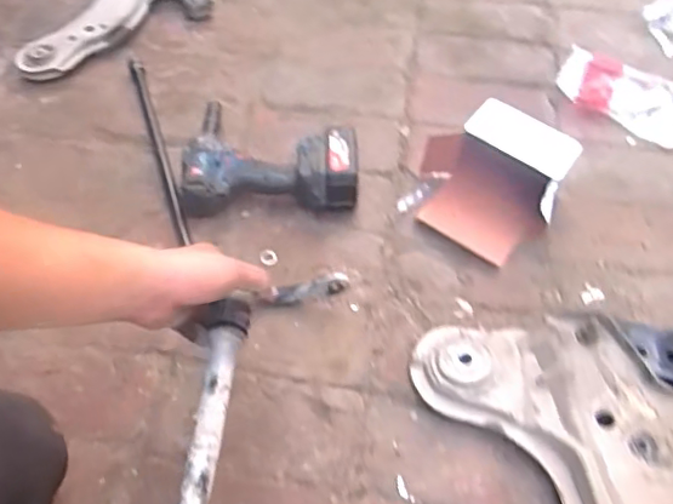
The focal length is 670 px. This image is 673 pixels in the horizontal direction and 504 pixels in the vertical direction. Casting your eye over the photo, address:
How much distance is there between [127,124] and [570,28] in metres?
0.76

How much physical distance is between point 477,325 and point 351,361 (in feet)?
0.55

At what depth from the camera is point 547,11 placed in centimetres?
120.3

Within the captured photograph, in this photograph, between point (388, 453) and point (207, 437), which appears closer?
point (207, 437)

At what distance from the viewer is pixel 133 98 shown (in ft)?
3.58

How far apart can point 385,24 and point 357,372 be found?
0.69 m

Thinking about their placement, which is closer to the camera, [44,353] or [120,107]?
[44,353]

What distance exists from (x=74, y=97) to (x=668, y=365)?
0.95m

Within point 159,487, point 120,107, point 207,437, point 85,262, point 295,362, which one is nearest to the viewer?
point 85,262

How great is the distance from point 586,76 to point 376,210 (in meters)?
0.41

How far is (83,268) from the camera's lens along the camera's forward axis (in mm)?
475

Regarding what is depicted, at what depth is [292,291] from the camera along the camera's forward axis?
83.9cm

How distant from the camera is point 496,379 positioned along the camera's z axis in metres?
0.77

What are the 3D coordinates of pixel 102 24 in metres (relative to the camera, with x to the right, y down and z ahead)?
(-0.406, -0.395, 1.155)

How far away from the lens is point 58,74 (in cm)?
112.3

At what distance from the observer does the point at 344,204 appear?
92.8 centimetres

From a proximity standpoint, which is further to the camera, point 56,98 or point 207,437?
point 56,98

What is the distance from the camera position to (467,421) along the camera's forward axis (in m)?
0.76

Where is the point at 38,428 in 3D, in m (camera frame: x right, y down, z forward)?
(-0.288, 0.170, 0.639)

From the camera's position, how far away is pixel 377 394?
78.7cm

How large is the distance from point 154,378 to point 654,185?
0.74 m

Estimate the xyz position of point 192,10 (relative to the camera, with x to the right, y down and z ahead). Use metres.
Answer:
(-0.260, -0.436, 1.207)

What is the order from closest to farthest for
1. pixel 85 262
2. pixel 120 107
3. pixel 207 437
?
pixel 85 262
pixel 207 437
pixel 120 107
